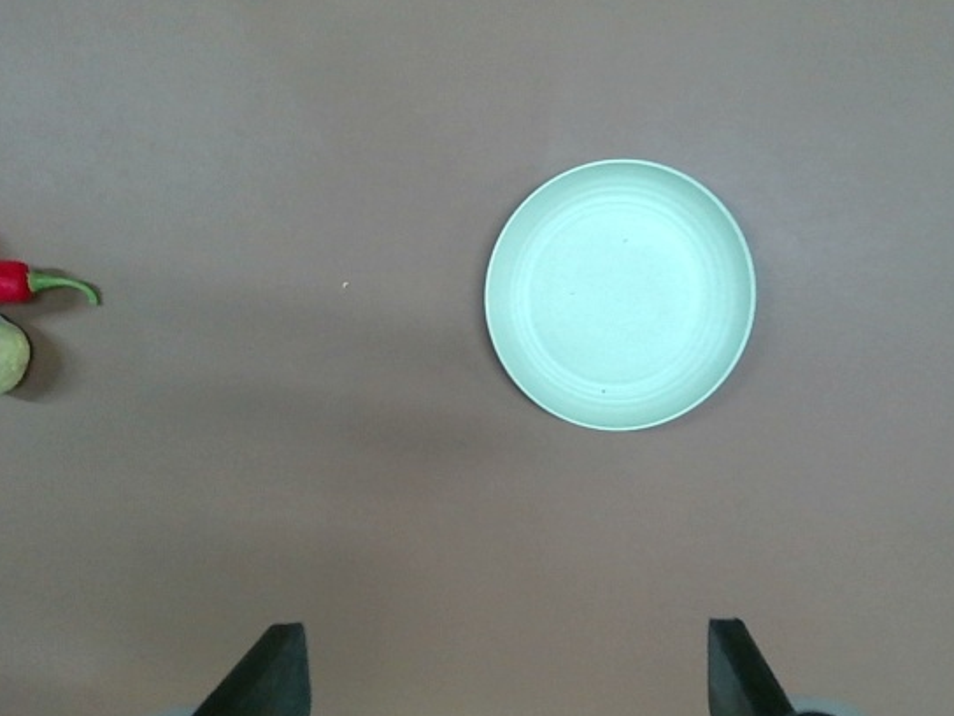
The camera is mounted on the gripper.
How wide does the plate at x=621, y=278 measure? About 22.6 cm.
